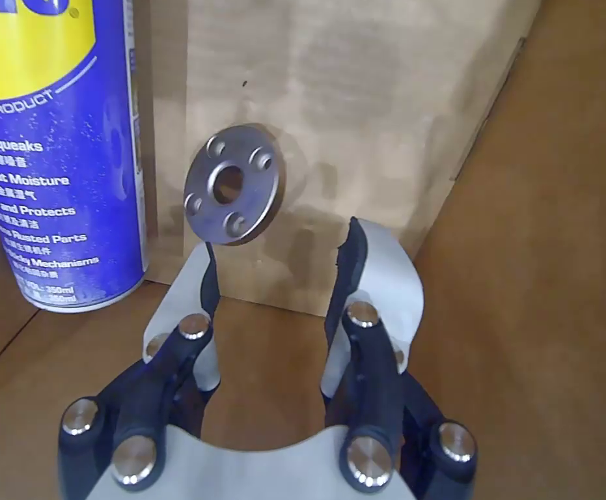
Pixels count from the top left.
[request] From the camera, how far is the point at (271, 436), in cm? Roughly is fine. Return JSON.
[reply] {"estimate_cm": 16}
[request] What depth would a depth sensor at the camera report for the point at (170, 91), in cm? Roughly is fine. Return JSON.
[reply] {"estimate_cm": 14}
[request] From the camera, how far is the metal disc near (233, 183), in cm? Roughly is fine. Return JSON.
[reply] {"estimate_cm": 15}
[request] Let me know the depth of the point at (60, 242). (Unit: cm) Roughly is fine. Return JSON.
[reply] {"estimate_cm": 11}
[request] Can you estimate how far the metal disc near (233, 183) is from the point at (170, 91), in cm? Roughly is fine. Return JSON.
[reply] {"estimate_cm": 5}
